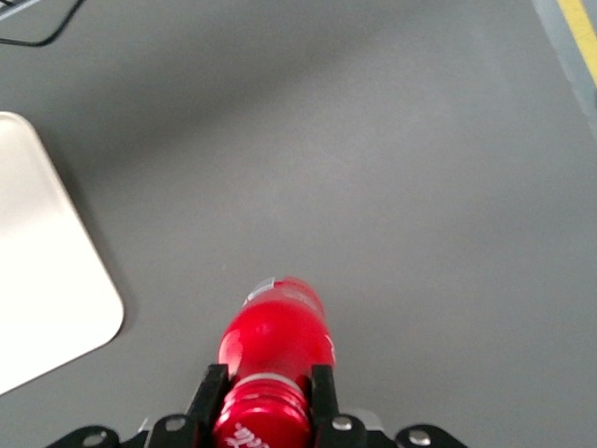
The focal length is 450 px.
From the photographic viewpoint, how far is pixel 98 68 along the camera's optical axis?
0.47 m

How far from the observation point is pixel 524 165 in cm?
48.1

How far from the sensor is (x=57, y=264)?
0.47m

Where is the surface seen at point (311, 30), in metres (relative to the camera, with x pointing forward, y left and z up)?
(0.477, -0.013, 0.205)

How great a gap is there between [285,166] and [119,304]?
0.23 meters

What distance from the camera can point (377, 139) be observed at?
47.8 centimetres

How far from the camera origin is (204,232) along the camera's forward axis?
1.555 ft

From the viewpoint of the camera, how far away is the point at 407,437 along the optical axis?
0.10 meters

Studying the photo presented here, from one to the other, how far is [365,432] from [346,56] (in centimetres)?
43.9

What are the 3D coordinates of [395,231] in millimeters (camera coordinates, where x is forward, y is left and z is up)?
(478, -103, -8)

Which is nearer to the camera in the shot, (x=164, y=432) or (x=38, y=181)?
(x=164, y=432)

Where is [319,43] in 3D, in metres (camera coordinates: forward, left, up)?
(0.477, -0.022, 0.192)

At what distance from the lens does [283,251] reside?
0.48 meters

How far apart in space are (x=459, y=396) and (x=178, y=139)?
1.348 feet

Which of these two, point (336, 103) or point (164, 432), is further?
point (336, 103)

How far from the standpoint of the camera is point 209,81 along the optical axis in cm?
47.5

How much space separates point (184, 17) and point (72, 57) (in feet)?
0.41

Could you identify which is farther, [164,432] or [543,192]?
[543,192]

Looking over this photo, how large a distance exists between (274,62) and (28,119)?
0.27m

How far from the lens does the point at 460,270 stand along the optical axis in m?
0.48

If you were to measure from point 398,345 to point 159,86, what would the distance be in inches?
14.88
